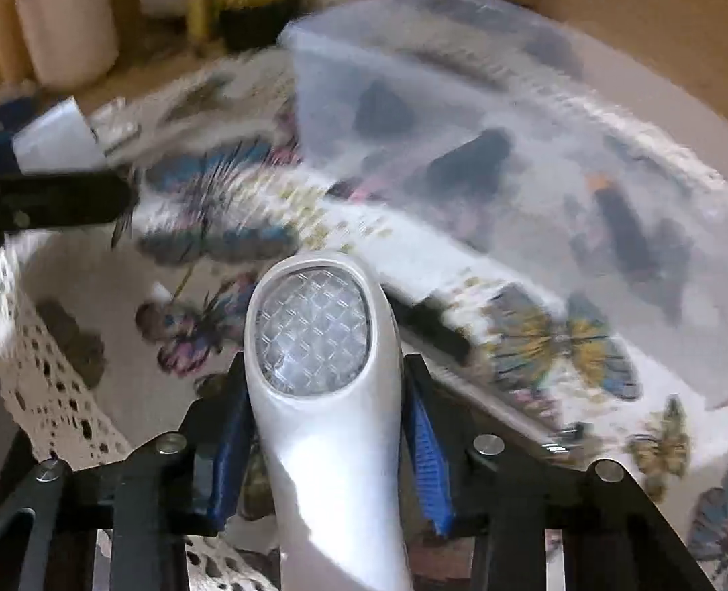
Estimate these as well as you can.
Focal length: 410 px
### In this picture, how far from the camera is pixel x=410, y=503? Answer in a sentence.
Pixel x=410, y=503 has a depth from the camera of 12.1 centimeters.

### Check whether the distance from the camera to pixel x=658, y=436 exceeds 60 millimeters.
Yes

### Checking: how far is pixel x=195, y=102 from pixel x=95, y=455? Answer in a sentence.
Going straight from pixel x=195, y=102 to pixel x=95, y=455 covers 22.1 centimeters.

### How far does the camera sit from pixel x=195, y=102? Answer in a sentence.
From the viewpoint of this photo, pixel x=195, y=102 is 23.4 centimeters away.

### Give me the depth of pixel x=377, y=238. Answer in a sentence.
Pixel x=377, y=238 sits 17.9 centimeters from the camera.

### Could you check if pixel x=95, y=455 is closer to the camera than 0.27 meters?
Yes

